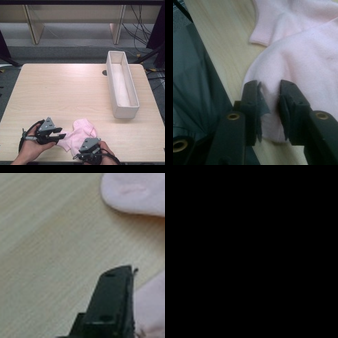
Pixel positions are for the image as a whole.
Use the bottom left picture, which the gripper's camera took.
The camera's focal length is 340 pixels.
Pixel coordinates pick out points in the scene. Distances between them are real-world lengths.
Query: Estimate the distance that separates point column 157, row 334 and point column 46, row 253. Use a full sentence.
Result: Point column 46, row 253 lies at a distance from point column 157, row 334 of about 2.8 in.
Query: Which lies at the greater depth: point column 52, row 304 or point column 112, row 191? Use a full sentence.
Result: Of point column 52, row 304 and point column 112, row 191, the one sitting further away is point column 112, row 191.
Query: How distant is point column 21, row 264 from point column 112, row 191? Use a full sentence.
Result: distance from point column 112, row 191 to point column 21, row 264 is roughly 2.4 in
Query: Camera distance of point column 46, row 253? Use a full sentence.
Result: In camera coordinates, point column 46, row 253 has a depth of 6.7 in.
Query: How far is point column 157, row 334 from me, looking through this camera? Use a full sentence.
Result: Point column 157, row 334 is at a depth of 4.9 in.
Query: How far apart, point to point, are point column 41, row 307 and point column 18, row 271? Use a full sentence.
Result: In the real scene, point column 41, row 307 and point column 18, row 271 are separated by 0.9 in, point to point.
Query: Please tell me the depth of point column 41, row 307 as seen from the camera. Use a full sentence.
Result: Relative to the camera, point column 41, row 307 sits at a depth of 6.1 in.
